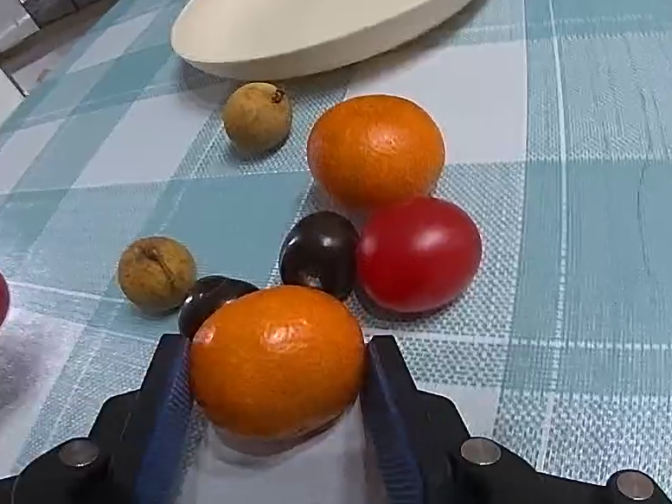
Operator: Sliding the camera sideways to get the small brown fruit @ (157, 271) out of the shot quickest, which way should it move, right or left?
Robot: right
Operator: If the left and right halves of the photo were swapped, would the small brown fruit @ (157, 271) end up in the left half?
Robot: no
